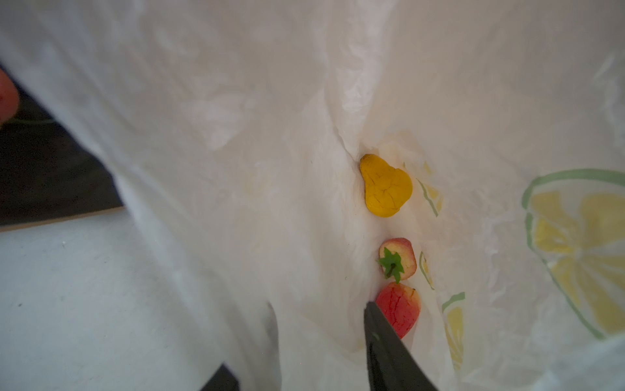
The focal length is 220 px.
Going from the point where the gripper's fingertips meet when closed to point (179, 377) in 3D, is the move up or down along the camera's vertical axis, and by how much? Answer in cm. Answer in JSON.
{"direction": "down", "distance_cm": 6.6}

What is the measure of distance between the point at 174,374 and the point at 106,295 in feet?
0.213

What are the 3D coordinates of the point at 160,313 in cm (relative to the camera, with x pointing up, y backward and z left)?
(-7.6, -14.4, 10.5)

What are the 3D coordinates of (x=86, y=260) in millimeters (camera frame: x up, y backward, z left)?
(-38, -126, 135)

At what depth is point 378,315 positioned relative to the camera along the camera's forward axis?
8.4cm

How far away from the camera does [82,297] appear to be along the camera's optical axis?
12.3 centimetres

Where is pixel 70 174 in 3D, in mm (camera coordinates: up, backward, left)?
(8, -116, 132)

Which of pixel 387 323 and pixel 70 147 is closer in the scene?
pixel 387 323

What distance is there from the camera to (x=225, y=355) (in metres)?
0.165

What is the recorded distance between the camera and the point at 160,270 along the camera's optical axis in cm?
14.8

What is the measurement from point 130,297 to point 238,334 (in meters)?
0.074

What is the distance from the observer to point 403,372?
0.197 ft

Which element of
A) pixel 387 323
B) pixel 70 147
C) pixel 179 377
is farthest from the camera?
pixel 179 377

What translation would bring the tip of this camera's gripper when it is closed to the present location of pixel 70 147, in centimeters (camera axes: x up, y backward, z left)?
(7.2, -2.4, 13.4)

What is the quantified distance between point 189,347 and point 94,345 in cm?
5.0

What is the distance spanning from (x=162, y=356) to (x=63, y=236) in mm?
89

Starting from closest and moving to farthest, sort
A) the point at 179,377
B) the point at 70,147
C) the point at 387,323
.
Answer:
the point at 387,323, the point at 70,147, the point at 179,377

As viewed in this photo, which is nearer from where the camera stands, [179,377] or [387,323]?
[387,323]

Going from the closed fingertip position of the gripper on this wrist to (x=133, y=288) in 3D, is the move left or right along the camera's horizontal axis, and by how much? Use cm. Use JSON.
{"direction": "left", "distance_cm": 11.6}

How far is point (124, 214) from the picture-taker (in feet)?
0.461

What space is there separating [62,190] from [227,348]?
0.453 feet

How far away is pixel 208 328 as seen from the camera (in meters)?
0.159

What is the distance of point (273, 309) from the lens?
12.9 cm

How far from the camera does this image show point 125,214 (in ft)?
0.461

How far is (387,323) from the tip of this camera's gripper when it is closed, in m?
0.030
